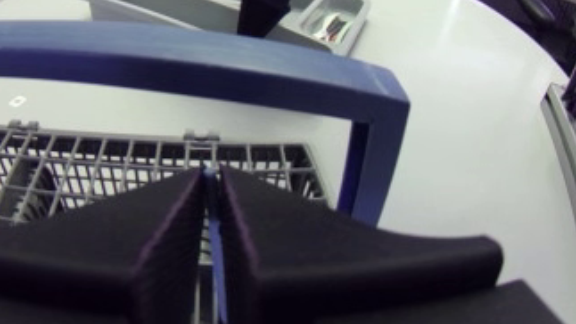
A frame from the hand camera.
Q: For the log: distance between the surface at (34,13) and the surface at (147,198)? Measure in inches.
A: about 23.6 inches
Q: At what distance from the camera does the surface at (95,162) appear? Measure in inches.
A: about 7.2 inches
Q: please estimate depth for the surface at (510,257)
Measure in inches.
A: about 12.7 inches
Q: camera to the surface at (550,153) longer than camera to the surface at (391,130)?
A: yes
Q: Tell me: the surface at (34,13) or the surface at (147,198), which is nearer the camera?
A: the surface at (147,198)
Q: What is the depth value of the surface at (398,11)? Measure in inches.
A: about 26.3 inches
